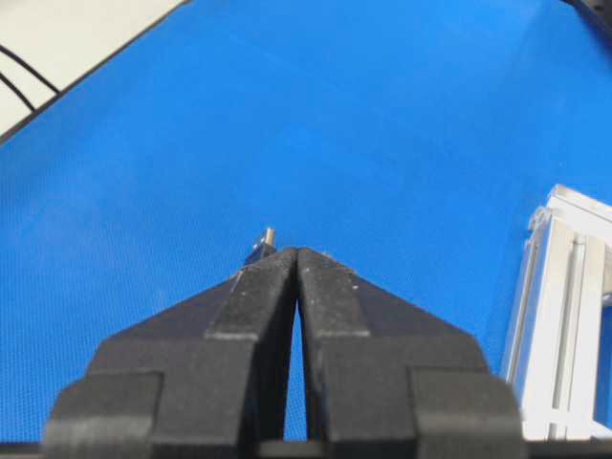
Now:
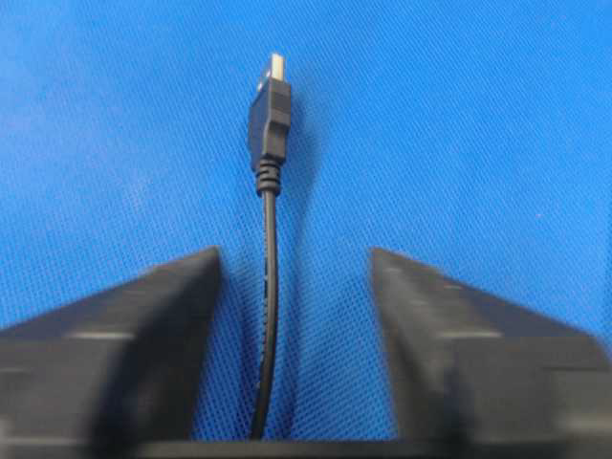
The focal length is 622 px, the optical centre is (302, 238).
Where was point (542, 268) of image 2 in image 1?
hidden
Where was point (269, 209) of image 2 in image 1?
hidden
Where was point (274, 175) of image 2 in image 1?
hidden
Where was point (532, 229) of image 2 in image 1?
hidden
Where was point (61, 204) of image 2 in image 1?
[106, 301]
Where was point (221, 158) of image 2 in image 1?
hidden
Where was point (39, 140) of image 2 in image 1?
[96, 255]
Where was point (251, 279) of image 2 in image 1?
hidden
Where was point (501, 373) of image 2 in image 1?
on the gripper
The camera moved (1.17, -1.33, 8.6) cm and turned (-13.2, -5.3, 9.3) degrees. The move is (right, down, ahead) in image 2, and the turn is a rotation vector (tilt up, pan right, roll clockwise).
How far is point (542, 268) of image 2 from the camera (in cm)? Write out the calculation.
In image 1: hidden, so can't triangulate
Depth: about 17.2 cm
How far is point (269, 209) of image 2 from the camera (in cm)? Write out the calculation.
In image 1: hidden, so can't triangulate
Depth: about 15.7 cm
